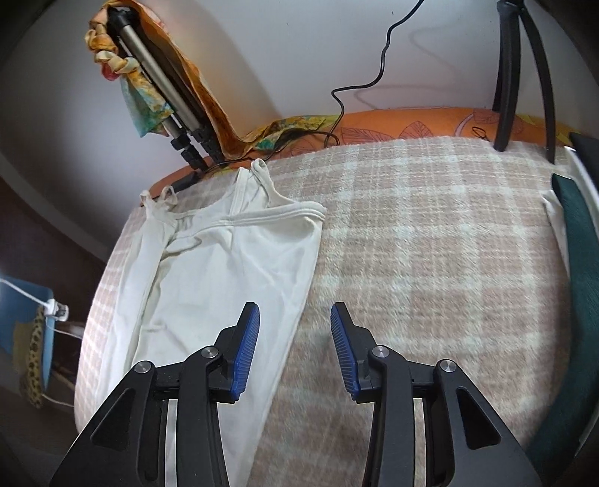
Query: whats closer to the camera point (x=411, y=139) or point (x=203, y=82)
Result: point (x=411, y=139)
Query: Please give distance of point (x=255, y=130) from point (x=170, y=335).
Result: 279 mm
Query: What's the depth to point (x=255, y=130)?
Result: 299 mm
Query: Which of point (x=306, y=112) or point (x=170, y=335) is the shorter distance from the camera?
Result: point (x=170, y=335)
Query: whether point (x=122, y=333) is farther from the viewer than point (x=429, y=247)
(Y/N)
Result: Y
